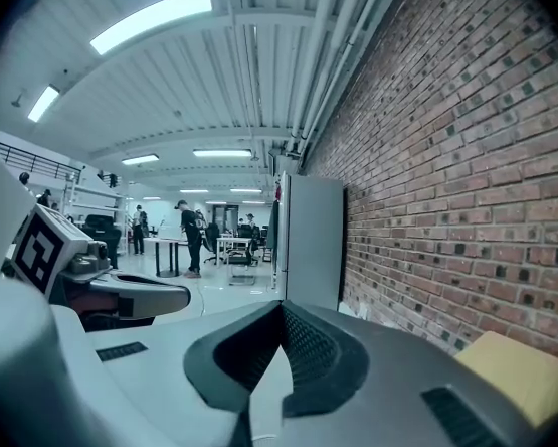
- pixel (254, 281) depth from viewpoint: 285.1 centimeters.
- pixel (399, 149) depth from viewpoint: 67.4 centimeters.
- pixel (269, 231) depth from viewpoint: 179.9 centimeters.
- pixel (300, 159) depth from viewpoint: 305.9 centimeters.
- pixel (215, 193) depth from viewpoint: 416.2 centimeters.
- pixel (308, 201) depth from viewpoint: 127.2 centimeters.
